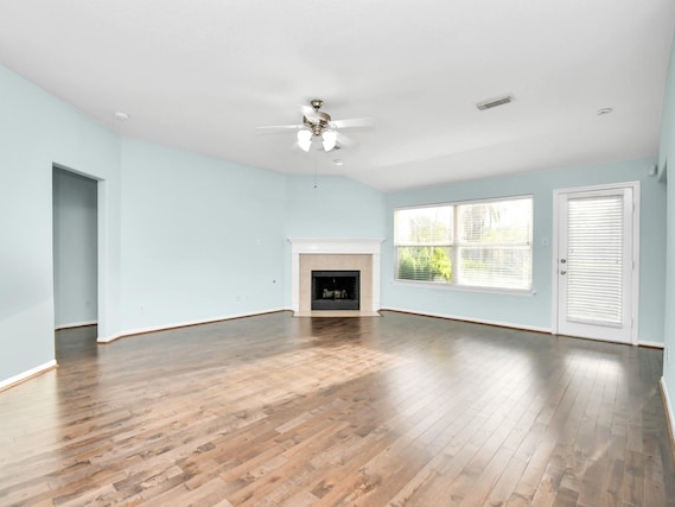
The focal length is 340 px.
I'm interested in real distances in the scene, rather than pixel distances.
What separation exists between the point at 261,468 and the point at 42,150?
356cm

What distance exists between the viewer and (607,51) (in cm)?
246

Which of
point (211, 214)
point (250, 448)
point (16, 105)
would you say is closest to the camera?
point (250, 448)

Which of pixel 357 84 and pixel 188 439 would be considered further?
pixel 357 84

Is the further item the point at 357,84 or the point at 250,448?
the point at 357,84

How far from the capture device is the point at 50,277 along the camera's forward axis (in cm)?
338

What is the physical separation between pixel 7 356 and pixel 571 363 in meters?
5.39

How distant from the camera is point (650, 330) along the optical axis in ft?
14.3

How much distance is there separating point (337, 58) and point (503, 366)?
3.31 meters

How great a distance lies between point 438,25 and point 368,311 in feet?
16.9

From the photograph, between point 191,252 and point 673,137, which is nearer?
point 673,137

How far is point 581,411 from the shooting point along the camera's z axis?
2.58 metres

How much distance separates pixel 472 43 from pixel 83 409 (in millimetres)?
3859

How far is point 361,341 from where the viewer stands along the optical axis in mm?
4550

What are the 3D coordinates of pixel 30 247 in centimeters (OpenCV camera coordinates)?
(-287, -6, 314)

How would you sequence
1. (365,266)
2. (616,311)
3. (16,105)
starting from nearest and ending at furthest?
(16,105), (616,311), (365,266)

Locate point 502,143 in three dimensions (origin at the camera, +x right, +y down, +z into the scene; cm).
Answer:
(211, -141, 443)

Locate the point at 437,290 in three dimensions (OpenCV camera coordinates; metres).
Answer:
(1.80, 0.67, 6.23)

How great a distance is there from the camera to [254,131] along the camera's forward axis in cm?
425

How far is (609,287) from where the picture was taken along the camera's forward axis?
4.58 m

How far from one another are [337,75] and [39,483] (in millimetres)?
3250

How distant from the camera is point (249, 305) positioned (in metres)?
6.08

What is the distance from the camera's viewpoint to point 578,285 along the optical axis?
482 centimetres
